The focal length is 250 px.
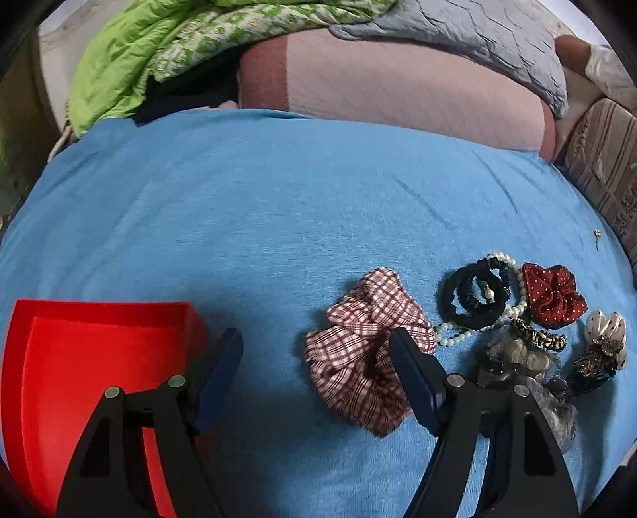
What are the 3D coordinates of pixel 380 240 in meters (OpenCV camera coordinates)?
(0.054, -0.022, 0.202)

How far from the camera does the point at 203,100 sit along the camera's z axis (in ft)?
1.23

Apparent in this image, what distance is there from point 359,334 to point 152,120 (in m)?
0.53

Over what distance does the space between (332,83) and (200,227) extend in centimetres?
34.3

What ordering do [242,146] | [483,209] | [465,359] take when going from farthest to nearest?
[242,146], [483,209], [465,359]

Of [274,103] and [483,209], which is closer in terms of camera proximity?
[483,209]

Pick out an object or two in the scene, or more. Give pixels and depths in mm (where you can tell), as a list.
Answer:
- red tray (80, 359)
- red-checked scrunchie (362, 347): 123 mm
- red dotted scrunchie (553, 295)
- black scrunchie (474, 299): 164 mm
- pink mattress (398, 88): 338 mm
- pearl string (510, 263)

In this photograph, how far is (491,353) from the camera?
13.0 cm

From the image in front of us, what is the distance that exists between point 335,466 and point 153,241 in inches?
8.96

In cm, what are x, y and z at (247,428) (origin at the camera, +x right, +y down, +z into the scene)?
(-4.0, 9.5, 11.6)

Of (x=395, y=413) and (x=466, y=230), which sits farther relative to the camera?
(x=466, y=230)

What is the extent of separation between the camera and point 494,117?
34.3 cm

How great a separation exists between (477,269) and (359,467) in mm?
170

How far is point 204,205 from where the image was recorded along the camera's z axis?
218 millimetres

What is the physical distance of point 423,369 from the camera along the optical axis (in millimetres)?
77

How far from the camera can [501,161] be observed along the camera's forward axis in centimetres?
33.0

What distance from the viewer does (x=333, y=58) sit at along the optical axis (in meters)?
0.31

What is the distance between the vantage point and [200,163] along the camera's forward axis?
0.26 m
